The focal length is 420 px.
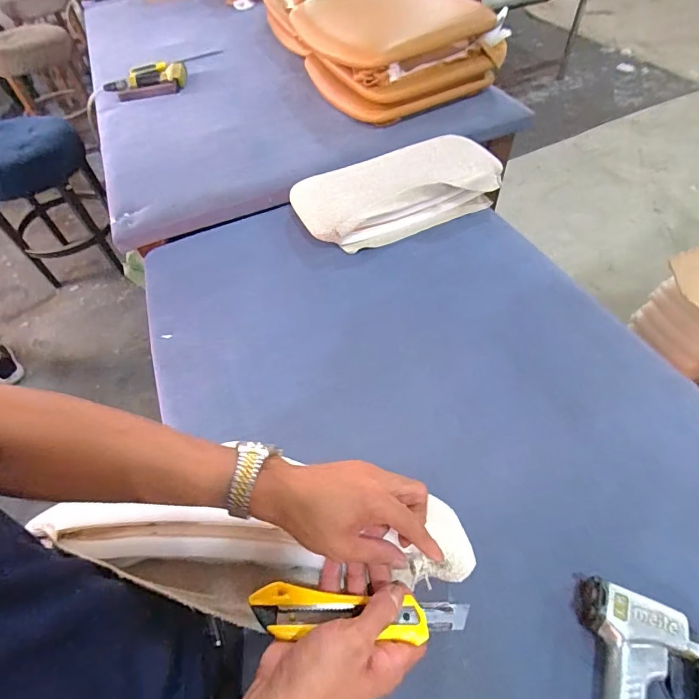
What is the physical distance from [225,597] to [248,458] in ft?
0.51

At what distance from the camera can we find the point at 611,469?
1.870ft

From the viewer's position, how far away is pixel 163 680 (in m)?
0.33

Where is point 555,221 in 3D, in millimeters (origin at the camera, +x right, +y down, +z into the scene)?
(975, -604, 1970)

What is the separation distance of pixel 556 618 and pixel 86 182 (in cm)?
249.4

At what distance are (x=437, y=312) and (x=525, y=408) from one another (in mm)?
219

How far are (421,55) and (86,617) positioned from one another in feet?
3.82

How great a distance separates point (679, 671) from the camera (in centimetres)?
42.9

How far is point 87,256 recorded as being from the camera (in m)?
2.14

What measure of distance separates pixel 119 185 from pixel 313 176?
491mm

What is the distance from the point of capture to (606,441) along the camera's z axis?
1.950 feet

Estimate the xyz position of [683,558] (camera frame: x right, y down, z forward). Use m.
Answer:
(0.395, 0.247, 0.495)

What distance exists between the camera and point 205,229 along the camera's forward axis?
953 mm

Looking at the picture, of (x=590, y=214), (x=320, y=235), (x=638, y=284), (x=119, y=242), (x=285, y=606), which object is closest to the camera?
(x=285, y=606)

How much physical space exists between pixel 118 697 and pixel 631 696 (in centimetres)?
45.9

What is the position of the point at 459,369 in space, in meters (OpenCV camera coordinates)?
(0.177, 0.032, 0.675)

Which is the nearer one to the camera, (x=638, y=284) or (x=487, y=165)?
(x=487, y=165)

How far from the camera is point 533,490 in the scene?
569 mm

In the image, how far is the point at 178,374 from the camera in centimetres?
72.5

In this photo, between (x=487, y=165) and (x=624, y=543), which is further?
(x=487, y=165)

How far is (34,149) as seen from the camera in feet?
5.17

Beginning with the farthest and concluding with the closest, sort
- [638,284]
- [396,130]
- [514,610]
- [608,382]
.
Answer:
1. [638,284]
2. [396,130]
3. [608,382]
4. [514,610]

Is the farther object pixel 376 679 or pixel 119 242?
pixel 119 242
